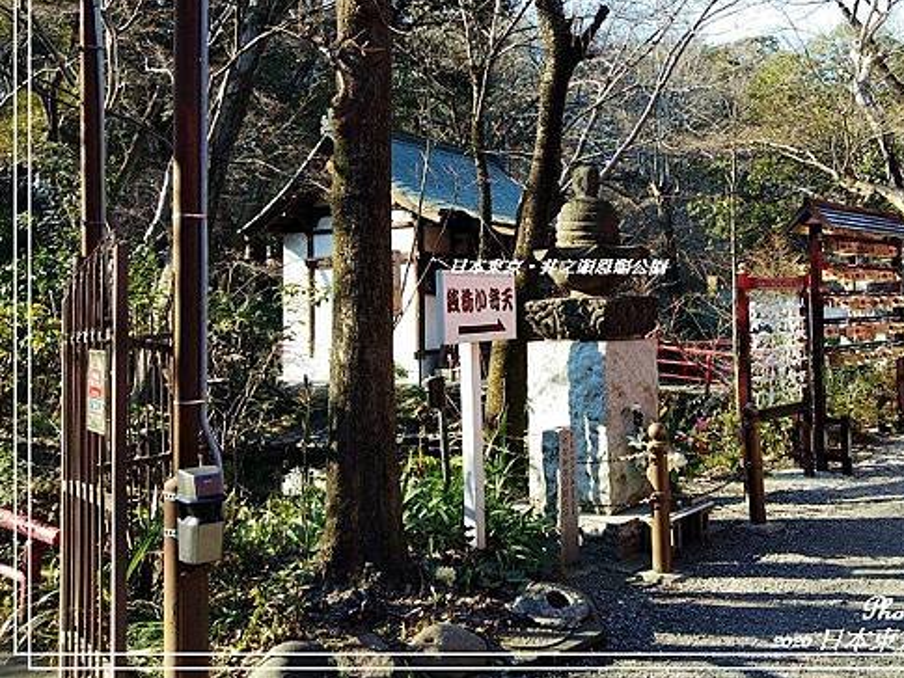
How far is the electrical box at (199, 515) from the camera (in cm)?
268.0
